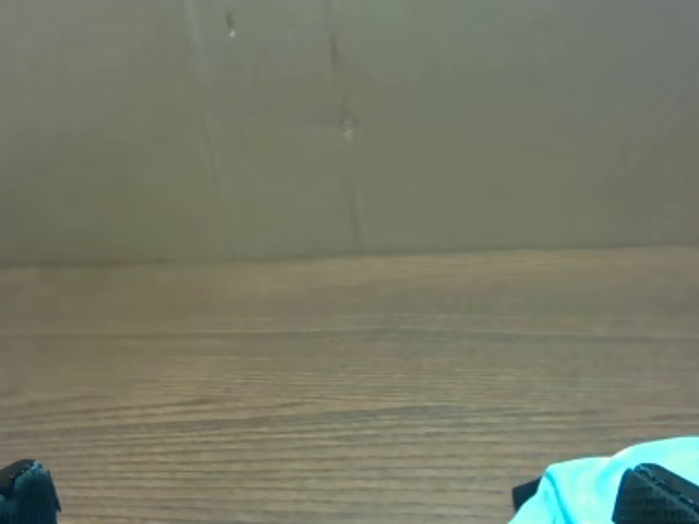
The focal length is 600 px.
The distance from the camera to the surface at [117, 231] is 710 millimetres.
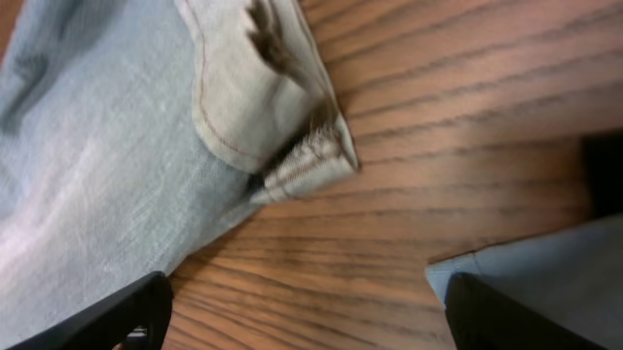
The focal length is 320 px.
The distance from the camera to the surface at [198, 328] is 169 millimetres.
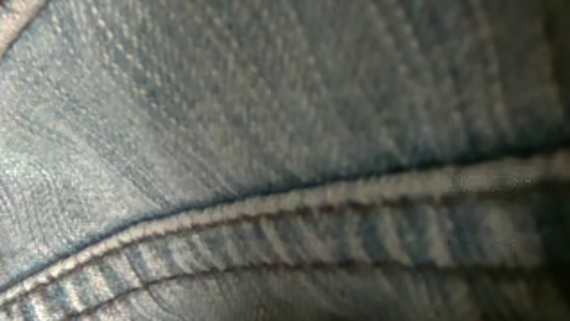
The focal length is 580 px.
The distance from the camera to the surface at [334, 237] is 82 millimetres.
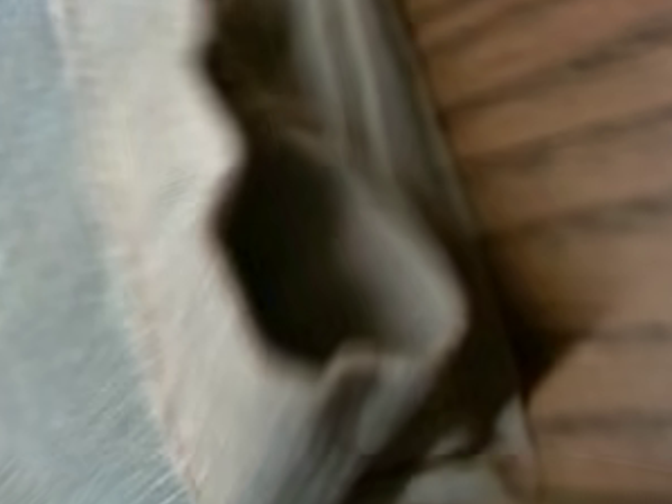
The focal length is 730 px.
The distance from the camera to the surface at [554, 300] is 83 millimetres.
